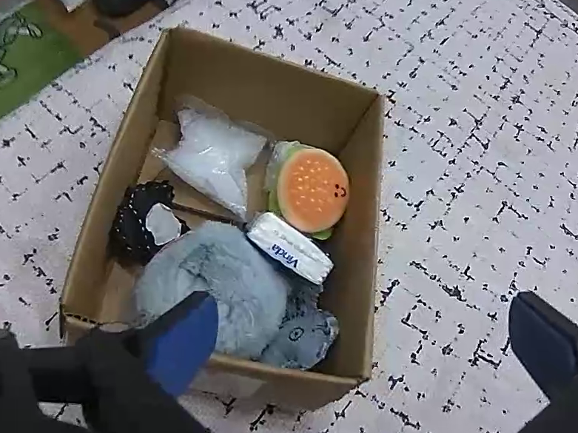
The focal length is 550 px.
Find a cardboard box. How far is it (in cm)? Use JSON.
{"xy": [364, 186], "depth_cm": 34.6}
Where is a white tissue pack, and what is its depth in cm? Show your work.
Position in the image: (290, 253)
Edges: (251, 220), (328, 275)
Span in pixels = sqrt((328 - 251)^2 + (275 - 220)^2) = 95 px
Actual span ≈ 5.4 cm
Distance = focal length * actual span / span in pixels = 550 * 5.4 / 95 = 31.3 cm
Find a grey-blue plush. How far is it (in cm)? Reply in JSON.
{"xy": [223, 275], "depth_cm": 29.1}
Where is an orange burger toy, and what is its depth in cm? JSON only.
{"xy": [312, 186], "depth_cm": 35.4}
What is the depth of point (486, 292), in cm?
42.3
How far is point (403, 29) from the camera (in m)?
0.569
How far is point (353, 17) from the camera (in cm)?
54.2
